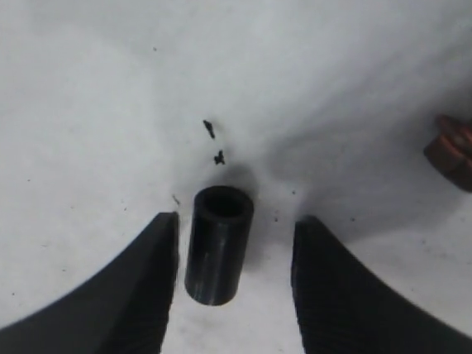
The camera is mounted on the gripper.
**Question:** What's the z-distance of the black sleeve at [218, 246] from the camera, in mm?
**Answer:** 116 mm

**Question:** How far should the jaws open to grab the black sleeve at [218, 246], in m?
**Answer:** 0.017 m

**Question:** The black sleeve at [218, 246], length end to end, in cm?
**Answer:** 3.8 cm

